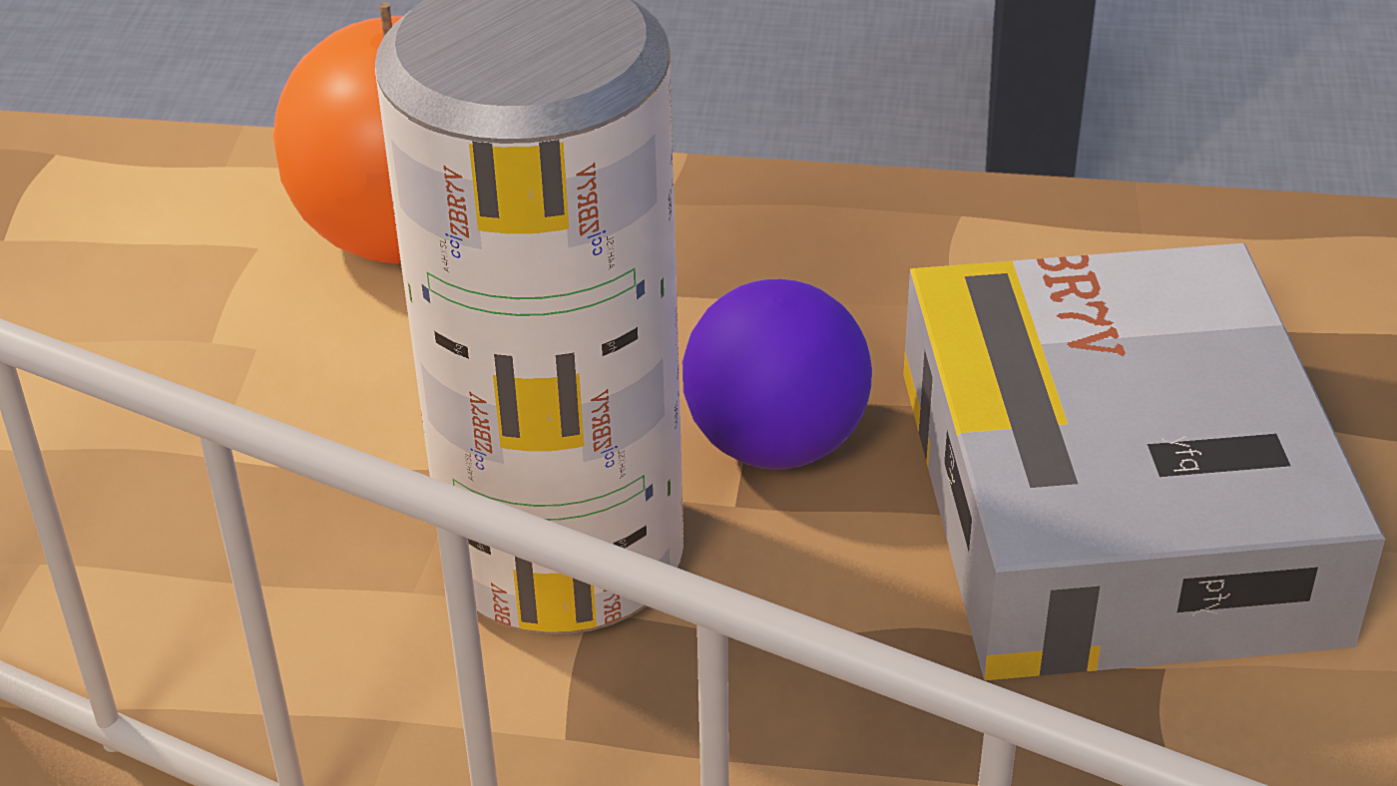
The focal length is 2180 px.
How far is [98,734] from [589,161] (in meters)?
0.16

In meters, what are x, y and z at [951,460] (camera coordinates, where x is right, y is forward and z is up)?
(0.054, 0.467, -0.014)

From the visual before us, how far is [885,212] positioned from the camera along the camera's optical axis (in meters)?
0.57

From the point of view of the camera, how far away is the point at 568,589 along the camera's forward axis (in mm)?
448

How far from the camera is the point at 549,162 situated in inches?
14.86

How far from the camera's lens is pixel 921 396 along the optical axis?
1.637 ft

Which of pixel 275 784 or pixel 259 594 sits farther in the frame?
pixel 275 784

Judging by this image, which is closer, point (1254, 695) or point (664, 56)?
point (664, 56)

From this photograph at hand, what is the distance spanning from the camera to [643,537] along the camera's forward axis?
0.45 m

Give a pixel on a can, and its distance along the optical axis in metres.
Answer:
(542, 277), 0.394 metres

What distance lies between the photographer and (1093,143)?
2.02m

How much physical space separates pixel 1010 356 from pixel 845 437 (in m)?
0.04

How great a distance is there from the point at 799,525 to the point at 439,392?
10.0 cm

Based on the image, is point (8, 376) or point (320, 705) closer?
point (8, 376)

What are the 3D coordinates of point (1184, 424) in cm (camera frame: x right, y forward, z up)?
(10.2, 45.9, -0.7)

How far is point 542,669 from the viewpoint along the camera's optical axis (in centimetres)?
45.5

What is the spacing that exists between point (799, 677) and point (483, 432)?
0.284 ft

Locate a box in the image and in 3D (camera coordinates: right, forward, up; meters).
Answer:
[1133,463], at (0.090, 0.450, -0.015)

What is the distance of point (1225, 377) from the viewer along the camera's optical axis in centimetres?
47.0
